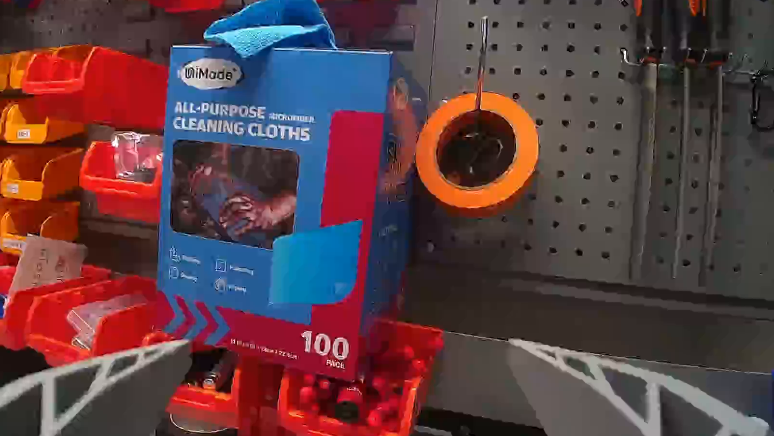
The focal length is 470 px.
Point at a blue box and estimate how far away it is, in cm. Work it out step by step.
Position in the image: (287, 176)
Edges: (274, 360), (300, 49)
Size in the image = √((300 - 274)² + (360 - 49)²) = 312 px
Physical size ≈ 23.2 cm
Distance = focal length · physical size / size in the image = 470 · 23.2 / 312 = 34.9 cm
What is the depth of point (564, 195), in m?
0.46
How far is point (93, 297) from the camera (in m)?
0.52
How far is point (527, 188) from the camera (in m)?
0.43
